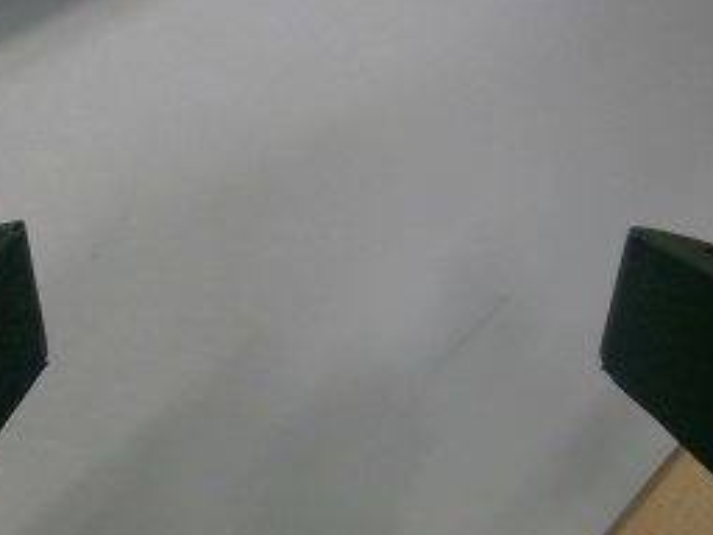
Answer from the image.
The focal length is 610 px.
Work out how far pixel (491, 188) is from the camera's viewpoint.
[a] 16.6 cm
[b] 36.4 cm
a
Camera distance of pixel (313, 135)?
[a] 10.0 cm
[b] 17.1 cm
b
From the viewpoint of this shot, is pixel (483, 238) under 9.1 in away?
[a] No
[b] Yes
b
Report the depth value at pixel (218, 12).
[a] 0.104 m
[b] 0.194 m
b
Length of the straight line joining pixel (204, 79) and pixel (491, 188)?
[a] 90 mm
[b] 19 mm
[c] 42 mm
a
